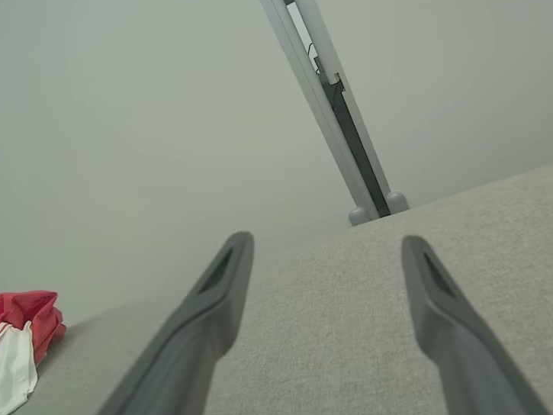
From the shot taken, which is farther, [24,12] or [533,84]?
[24,12]

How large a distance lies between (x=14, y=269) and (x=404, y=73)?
110.0 centimetres

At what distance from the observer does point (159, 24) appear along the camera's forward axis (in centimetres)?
74.2

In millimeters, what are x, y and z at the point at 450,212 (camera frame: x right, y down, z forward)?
(179, 3, 369)

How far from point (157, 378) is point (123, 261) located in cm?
99.9

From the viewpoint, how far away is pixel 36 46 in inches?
32.18

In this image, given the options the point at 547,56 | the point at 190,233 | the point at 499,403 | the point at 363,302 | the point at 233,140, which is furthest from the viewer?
the point at 190,233

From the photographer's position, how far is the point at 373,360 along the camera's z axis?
238mm

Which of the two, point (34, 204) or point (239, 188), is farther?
point (34, 204)

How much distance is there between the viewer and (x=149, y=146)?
2.771 feet

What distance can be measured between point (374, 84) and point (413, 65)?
7.4 centimetres

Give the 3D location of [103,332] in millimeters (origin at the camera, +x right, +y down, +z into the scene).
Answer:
(-240, 176, 543)

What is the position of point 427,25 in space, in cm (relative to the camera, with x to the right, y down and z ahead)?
(25.3, -30.4, 63.3)

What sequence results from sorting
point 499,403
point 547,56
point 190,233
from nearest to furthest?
point 499,403 < point 547,56 < point 190,233

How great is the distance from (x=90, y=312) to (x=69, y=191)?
36.7cm

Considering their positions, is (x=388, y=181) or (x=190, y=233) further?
(x=190, y=233)

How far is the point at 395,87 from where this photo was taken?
685 mm

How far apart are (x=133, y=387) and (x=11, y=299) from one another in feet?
2.02

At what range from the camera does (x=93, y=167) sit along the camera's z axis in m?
0.90

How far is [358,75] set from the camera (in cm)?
69.4

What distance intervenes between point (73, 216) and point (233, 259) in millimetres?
987

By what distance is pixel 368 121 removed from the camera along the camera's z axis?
2.373 feet

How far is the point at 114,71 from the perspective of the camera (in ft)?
2.62
